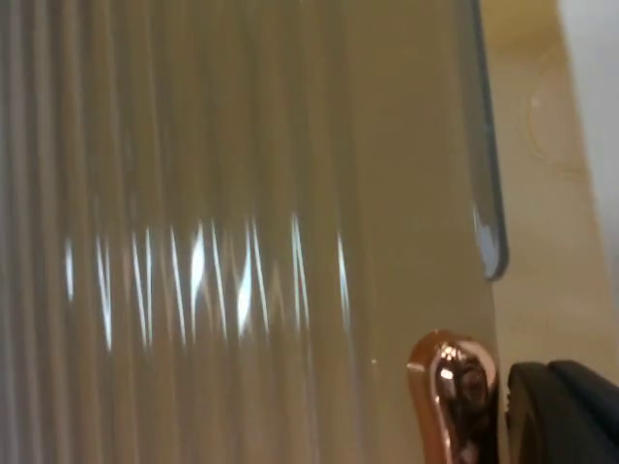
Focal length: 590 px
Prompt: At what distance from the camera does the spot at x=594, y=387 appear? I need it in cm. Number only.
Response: 10.4

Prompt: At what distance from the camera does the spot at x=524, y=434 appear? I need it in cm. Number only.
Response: 10.8

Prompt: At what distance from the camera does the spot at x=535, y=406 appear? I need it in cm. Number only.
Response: 10.1

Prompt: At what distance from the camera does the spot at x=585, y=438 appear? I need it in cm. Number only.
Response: 8.6

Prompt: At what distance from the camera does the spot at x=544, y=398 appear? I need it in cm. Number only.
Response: 10.0

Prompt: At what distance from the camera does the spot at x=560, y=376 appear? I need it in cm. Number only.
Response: 10.9

